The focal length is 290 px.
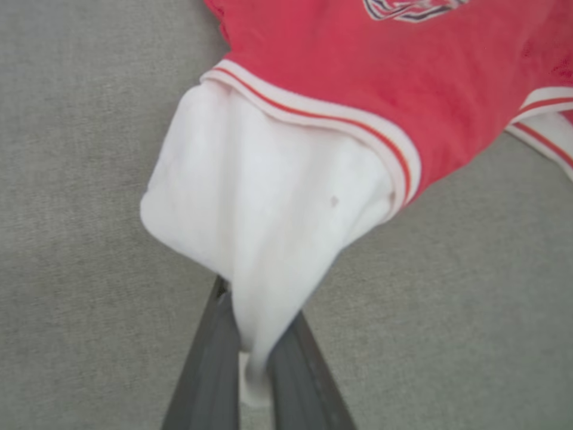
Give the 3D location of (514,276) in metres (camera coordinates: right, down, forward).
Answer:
(0.133, 0.036, 0.181)

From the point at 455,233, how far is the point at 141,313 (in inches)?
7.06

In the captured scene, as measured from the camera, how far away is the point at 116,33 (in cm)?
17.7

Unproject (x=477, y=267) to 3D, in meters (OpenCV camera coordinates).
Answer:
(0.109, 0.030, 0.177)

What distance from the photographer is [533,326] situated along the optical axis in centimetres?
18.0

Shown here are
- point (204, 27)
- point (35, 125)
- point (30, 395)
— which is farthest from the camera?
point (204, 27)

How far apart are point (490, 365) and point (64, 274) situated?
238 mm

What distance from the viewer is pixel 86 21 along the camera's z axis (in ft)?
0.58

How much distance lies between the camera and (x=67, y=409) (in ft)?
0.43

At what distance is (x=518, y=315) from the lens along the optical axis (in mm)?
179

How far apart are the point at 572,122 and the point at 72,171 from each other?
30.3cm

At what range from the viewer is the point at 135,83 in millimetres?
168

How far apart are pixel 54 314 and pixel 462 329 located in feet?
0.71

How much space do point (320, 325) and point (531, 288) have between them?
0.426 feet

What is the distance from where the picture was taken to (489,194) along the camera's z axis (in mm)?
186

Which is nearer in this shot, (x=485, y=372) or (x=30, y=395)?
(x=30, y=395)

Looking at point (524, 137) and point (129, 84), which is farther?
point (524, 137)

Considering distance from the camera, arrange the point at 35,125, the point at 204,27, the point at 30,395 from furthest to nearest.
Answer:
the point at 204,27 → the point at 35,125 → the point at 30,395

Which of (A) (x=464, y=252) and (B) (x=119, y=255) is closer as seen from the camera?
(B) (x=119, y=255)

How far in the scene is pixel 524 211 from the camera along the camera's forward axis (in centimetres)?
18.9

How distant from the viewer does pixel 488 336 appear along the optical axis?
0.17m

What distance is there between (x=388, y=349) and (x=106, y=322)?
147 mm

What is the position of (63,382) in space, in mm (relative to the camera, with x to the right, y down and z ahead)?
(-109, 83, 131)
